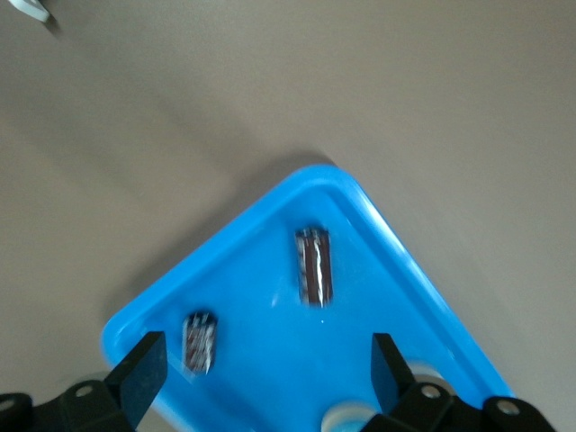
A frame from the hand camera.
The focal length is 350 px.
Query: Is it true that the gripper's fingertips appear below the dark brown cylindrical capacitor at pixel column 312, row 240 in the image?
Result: yes
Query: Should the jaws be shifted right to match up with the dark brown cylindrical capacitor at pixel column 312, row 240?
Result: yes
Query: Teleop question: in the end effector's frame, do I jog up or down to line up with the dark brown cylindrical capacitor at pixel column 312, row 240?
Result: up
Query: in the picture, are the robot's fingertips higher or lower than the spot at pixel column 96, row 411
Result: higher
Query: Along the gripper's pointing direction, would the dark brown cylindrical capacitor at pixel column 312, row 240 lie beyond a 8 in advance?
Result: no
